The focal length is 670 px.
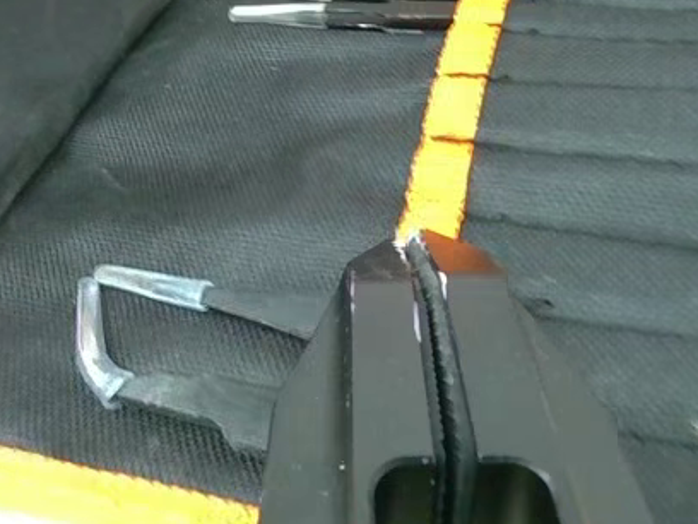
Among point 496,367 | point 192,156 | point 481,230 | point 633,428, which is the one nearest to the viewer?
point 496,367

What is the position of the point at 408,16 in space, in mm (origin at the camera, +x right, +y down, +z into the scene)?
(13, -54, 143)

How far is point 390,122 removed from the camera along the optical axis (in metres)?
0.128

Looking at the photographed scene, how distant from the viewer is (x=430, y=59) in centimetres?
13.5

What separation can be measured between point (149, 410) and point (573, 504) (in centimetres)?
6.4

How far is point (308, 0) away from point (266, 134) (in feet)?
0.139

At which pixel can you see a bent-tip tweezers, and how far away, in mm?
(183, 396), 99 mm

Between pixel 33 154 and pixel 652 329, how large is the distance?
4.51 inches

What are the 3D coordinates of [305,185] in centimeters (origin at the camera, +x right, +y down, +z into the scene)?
(-0.8, -1.4, 12.3)

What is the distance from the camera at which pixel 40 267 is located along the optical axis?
0.119 meters

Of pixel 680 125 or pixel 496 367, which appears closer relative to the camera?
pixel 496 367

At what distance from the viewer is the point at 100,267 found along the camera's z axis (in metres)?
0.117

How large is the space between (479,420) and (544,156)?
65 mm

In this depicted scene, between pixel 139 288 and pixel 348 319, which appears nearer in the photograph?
pixel 348 319

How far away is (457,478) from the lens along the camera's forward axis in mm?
61

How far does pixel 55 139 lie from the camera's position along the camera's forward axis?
13.5cm

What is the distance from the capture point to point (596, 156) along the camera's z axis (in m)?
0.112

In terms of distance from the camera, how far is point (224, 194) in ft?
0.411
